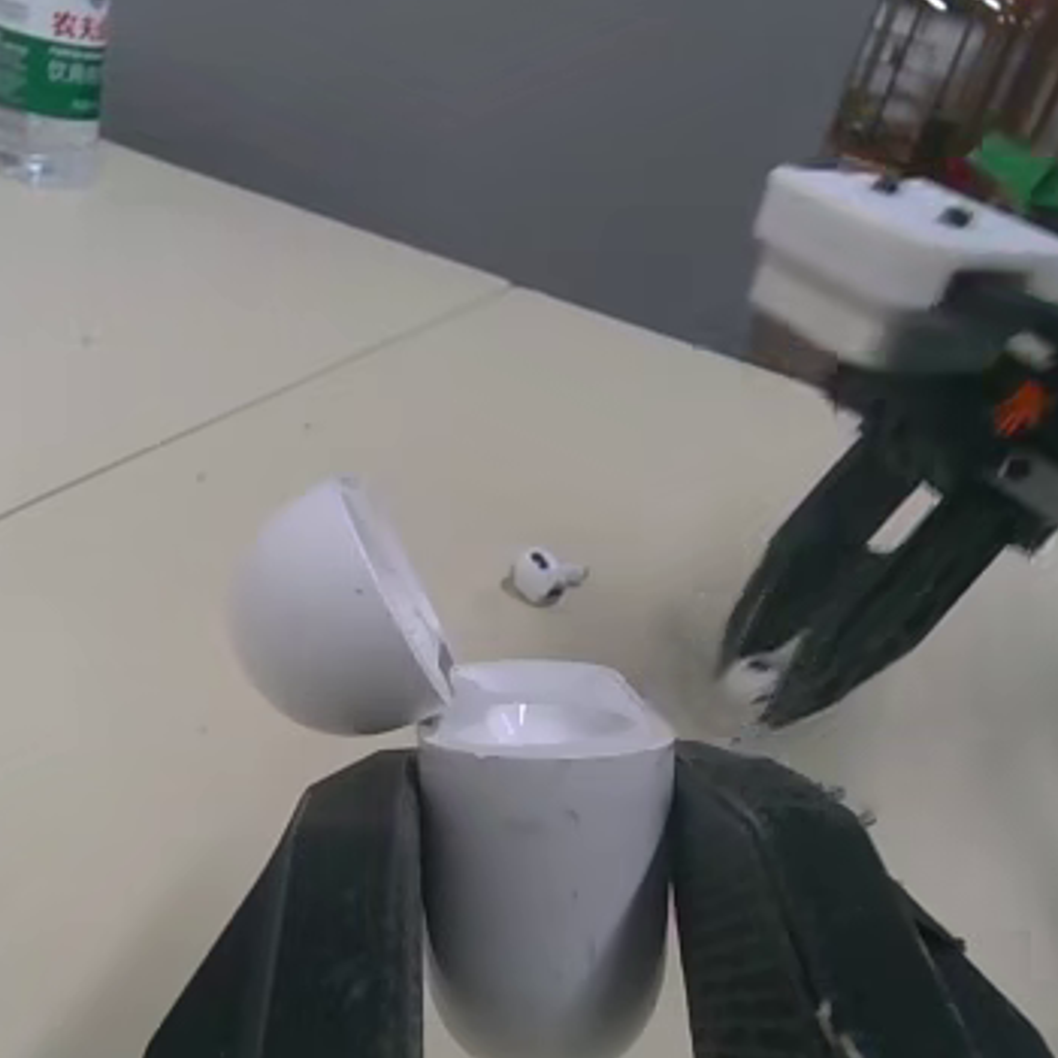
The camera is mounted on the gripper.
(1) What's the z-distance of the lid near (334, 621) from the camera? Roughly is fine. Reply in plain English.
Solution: I'd say 4 inches.
